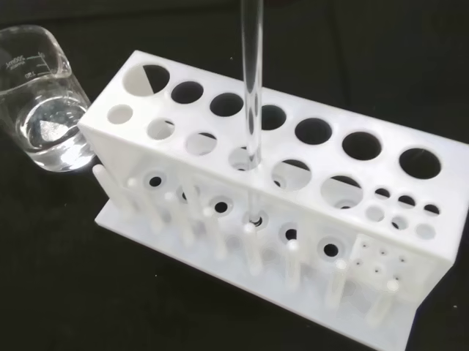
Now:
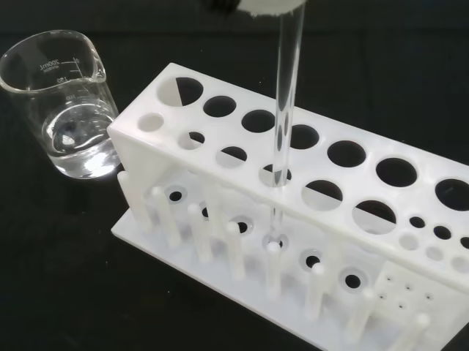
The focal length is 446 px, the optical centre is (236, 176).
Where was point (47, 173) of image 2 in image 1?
[26, 169]
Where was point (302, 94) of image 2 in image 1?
[273, 68]
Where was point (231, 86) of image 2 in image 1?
[197, 71]
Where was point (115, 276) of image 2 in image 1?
[103, 265]
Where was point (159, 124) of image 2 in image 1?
[128, 116]
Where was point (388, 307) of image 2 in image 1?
[365, 272]
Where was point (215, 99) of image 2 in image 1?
[183, 85]
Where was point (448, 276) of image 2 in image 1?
[412, 243]
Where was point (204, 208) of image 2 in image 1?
[183, 193]
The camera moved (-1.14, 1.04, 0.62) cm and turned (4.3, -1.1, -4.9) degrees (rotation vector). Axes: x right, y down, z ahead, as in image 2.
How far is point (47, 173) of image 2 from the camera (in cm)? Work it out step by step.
Match in image 1: (26, 169)
Lens distortion: small
Corrected for the turn = (26, 169) rotated by (-4.3, 1.1, 4.9) degrees = (36, 185)
Parallax in y = 185 − 173 = 12 px
Pixels from centre = 185 − 176 = 9 px
Depth = (focal length × move down − pixels from centre × move ahead) / parallax = (446 × 1.04 − 9 × 0.62) / 12 = (463.84 − 5.58) / 12 = 458.26 / 12 = 38.2 cm
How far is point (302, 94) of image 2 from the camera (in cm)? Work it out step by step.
Match in image 1: (273, 68)
Lens distortion: small
Corrected for the turn = (273, 68) rotated by (-4.3, 1.1, 4.9) degrees = (289, 107)
Parallax in x = 289 − 302 = -13 px
Pixels from centre = 289 − 236 = 53 px
Depth = (focal length × move right − pixels from centre × move ahead) / parallax = (446 × (-1.14) − 53 × 0.62) / (-13) = (-508.44 − 32.86) / (-13) = -541.3 / (-13) = 41.6 cm
